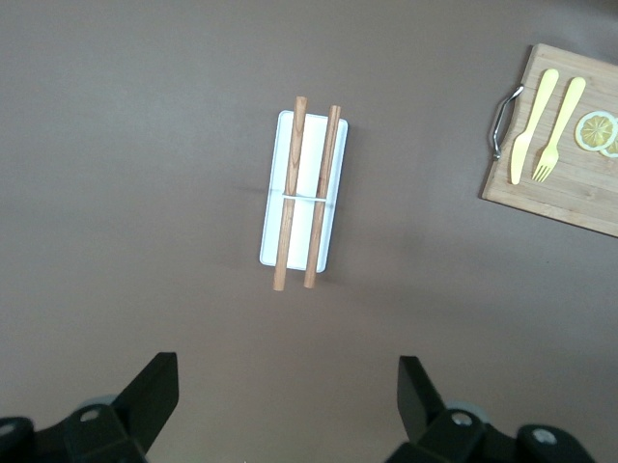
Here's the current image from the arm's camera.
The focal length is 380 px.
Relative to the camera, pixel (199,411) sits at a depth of 25 inches.
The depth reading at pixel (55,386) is 25 inches.
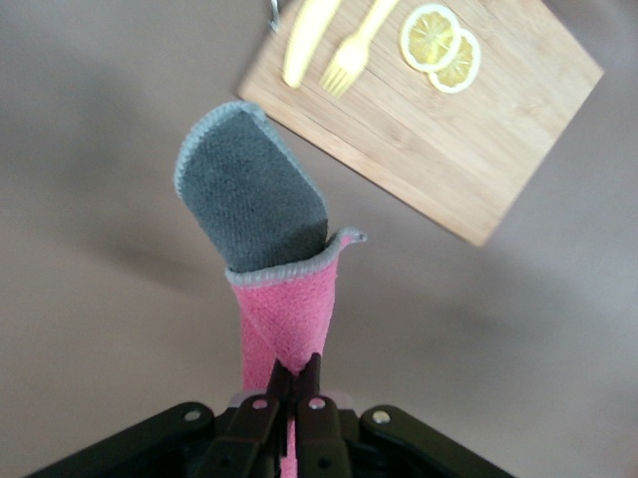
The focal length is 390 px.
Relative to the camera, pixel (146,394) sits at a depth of 17 inches.
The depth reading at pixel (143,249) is 15 inches.
